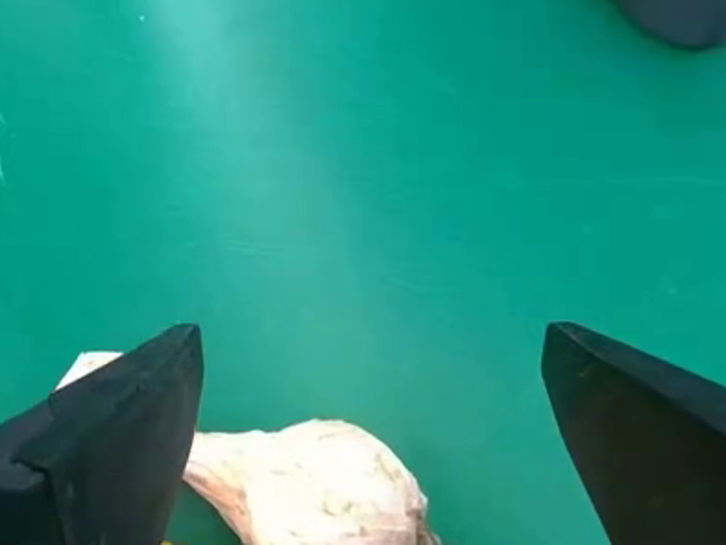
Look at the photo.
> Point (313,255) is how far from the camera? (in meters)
0.200m
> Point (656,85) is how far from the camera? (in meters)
0.243m
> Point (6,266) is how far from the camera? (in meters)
0.187m
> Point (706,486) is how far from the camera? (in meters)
0.074m
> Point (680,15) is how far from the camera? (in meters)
0.240m
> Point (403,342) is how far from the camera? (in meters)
0.192m
